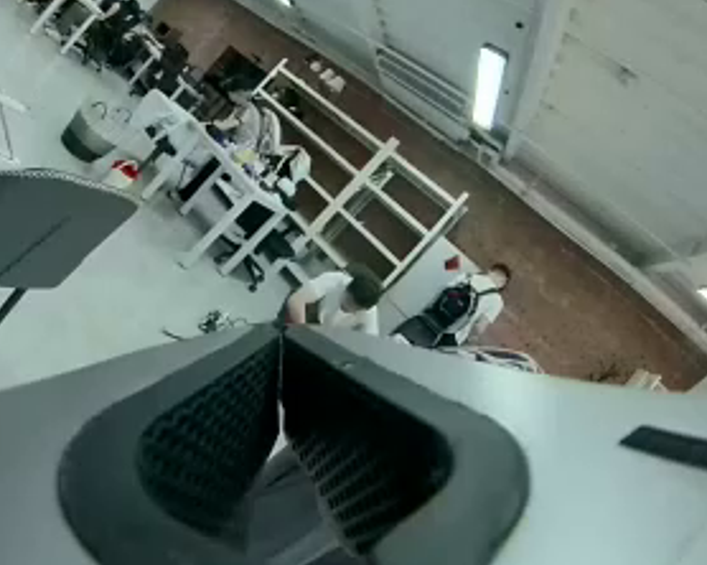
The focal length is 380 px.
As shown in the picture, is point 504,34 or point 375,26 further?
point 375,26

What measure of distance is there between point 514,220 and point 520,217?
0.071 meters

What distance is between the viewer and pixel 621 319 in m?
4.365

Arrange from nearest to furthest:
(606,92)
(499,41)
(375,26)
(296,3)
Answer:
(606,92) → (499,41) → (375,26) → (296,3)

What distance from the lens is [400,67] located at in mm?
4022

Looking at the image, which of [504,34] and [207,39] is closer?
[504,34]

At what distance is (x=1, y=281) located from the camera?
26.81 inches

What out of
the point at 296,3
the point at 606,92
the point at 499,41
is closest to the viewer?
the point at 606,92

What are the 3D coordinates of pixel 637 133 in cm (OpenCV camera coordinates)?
(222.9, -95.1, 255.6)

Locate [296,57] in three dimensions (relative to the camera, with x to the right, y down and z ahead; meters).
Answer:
(-0.713, -3.002, 4.502)

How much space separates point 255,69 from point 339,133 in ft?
4.858

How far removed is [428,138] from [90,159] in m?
3.936

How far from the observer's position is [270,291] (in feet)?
12.448

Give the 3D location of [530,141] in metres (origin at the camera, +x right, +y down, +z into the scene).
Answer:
(1.940, -1.382, 3.831)

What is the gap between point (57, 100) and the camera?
2.429 meters

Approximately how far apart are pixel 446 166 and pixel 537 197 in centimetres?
115.4

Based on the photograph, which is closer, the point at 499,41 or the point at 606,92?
the point at 606,92

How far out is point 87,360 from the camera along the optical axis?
1.364 meters

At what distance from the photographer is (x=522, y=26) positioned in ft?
7.841

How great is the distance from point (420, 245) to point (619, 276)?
2.400 metres

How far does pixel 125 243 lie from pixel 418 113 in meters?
3.927

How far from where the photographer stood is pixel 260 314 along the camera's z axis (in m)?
3.171

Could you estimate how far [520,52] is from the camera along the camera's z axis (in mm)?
2701
